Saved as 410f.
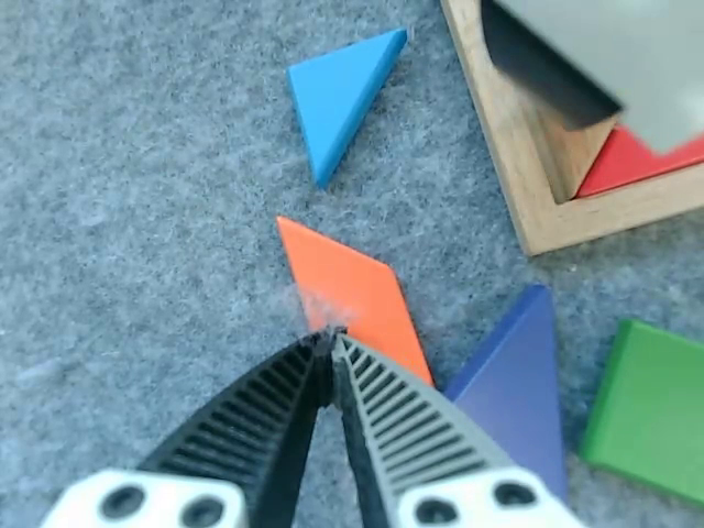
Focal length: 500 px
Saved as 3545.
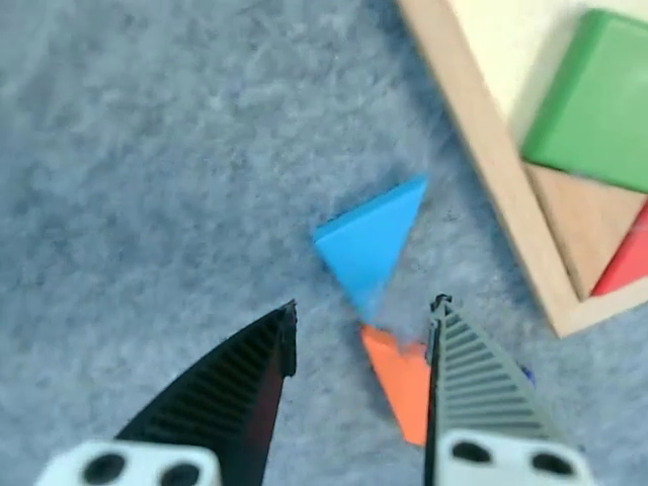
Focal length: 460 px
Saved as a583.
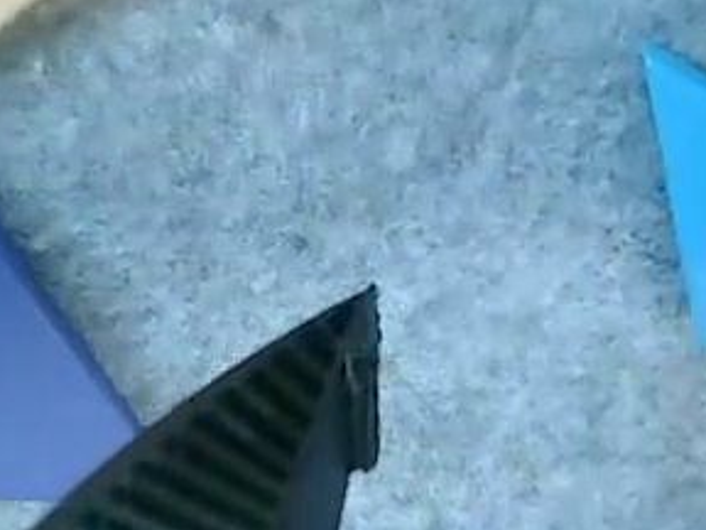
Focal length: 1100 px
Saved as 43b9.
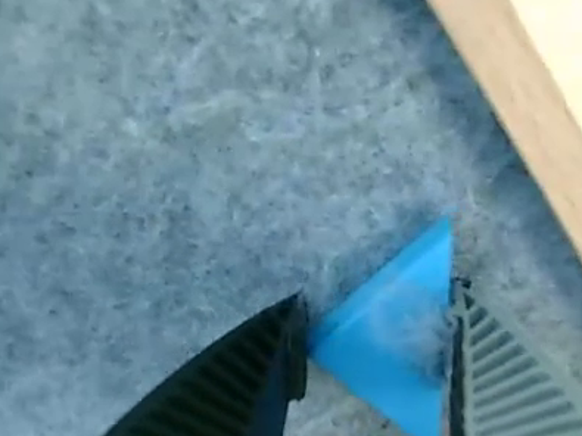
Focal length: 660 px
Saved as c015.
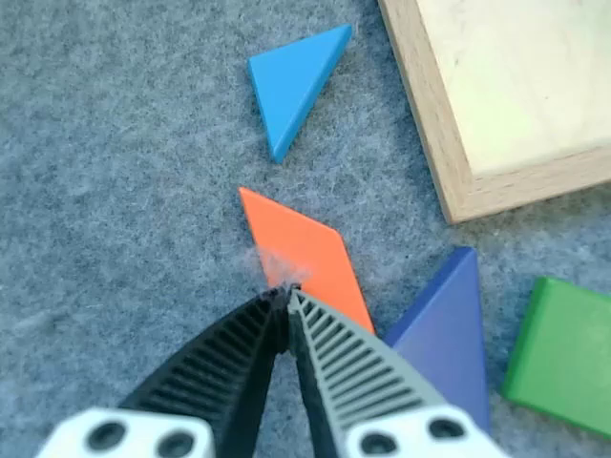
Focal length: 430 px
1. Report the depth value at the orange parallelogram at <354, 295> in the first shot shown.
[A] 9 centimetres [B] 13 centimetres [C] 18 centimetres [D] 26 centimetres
B
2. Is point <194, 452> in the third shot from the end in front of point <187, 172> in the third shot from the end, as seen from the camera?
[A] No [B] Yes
B
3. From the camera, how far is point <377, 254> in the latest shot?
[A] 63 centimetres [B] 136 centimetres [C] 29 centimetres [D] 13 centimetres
D
